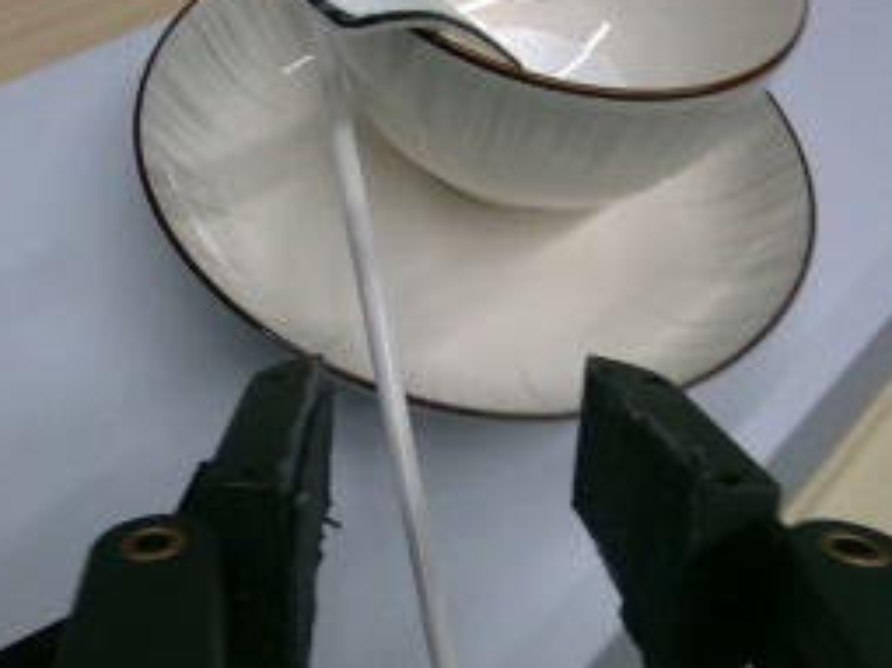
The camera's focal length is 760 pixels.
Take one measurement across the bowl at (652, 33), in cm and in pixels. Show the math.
True size ~ 9.0 cm
Edge pixels: (351, 80), (767, 80)
Size in pixels = 767 - 351 = 416 px
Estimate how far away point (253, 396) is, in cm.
9.1
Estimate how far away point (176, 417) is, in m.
0.18
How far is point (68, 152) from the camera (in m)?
0.22
